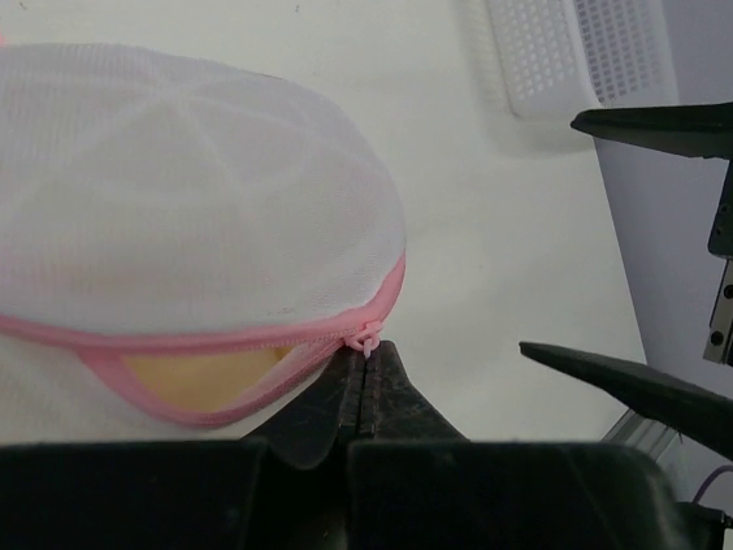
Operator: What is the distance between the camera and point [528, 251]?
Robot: Close to 55.1 cm.
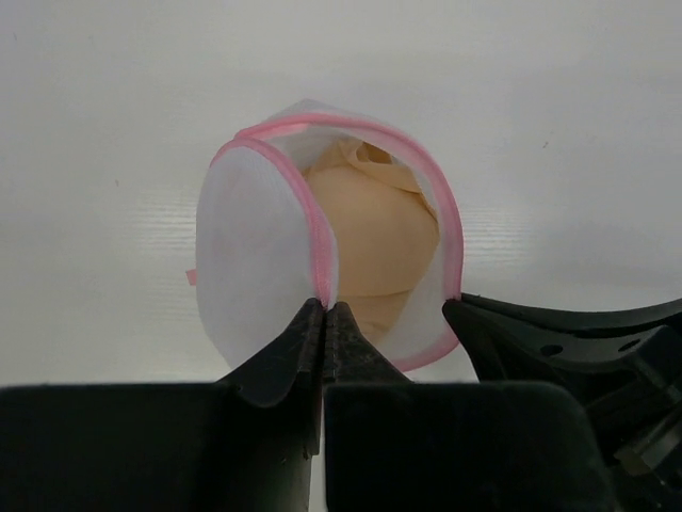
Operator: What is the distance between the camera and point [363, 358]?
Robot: Close to 9.1 cm.
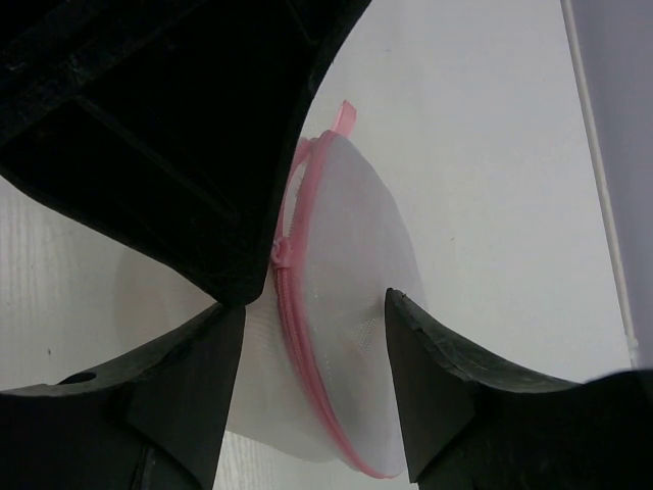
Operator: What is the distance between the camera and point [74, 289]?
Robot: Close to 26.0 cm.
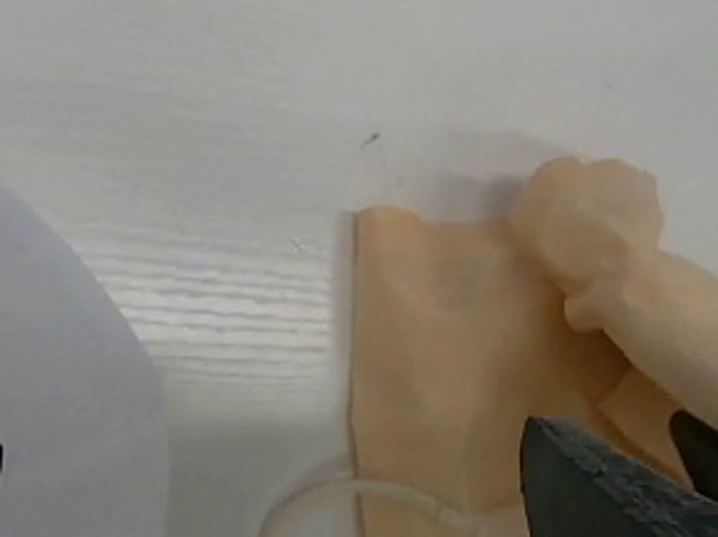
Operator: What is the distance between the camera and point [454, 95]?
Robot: Close to 35.1 cm.
